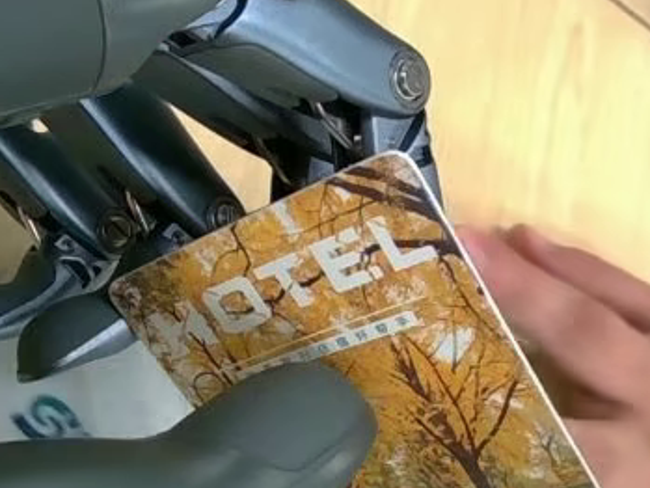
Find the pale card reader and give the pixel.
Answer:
(51, 405)

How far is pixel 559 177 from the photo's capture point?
0.934 feet

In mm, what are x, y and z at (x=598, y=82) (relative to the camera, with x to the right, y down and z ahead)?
(105, -62, 305)

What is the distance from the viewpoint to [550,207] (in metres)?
0.28

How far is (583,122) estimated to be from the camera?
29.7 cm

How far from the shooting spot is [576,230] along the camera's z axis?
0.29 m

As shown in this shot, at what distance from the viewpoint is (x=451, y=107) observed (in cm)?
25.9

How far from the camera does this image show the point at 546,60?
0.947 ft

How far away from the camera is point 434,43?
258mm

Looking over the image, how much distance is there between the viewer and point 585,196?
0.956 feet

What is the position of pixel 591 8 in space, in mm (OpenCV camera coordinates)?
(103, -91, 309)
